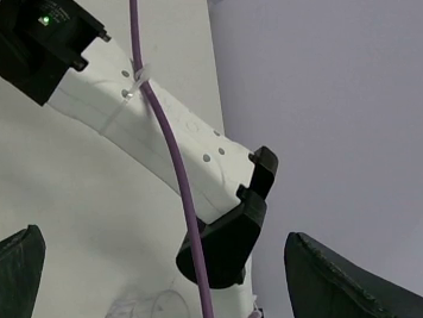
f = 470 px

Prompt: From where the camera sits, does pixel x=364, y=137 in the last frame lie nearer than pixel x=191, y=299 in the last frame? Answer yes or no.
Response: no

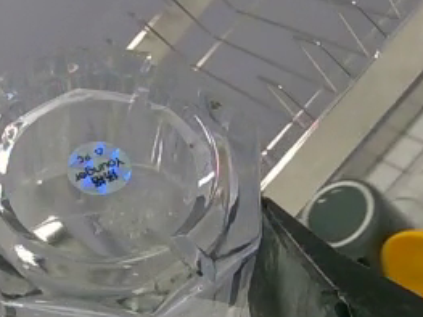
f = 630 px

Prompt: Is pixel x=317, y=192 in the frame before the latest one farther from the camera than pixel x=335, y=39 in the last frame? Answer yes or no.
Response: yes

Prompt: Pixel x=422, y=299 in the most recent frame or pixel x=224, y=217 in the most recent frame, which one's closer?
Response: pixel x=422, y=299 in the most recent frame

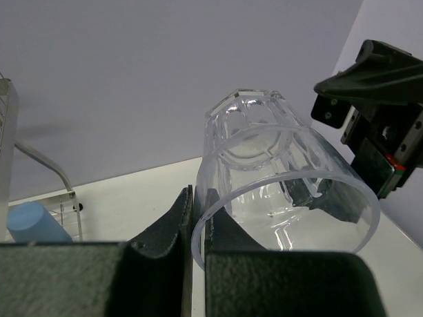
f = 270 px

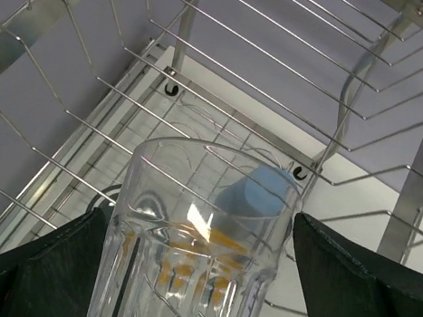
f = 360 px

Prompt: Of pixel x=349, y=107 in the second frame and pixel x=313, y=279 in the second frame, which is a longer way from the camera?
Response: pixel x=349, y=107 in the second frame

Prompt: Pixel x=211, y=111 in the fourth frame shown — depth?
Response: 23.5 inches

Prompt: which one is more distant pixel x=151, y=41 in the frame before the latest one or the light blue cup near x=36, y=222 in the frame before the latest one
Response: pixel x=151, y=41 in the frame before the latest one

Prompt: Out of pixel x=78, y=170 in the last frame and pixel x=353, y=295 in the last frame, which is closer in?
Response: pixel x=353, y=295 in the last frame

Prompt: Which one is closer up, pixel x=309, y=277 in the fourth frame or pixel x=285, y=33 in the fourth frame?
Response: pixel x=309, y=277 in the fourth frame

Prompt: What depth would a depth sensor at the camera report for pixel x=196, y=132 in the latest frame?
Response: 22.8 inches

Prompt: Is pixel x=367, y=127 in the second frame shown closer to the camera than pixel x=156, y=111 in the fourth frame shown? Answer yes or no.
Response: yes

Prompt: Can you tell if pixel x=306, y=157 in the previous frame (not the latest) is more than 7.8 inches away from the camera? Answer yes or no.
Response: no

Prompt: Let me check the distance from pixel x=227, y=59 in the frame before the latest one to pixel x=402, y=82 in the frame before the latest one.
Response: 22.0 inches

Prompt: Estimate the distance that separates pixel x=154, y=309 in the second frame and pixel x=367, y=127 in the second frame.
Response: 10.4 inches

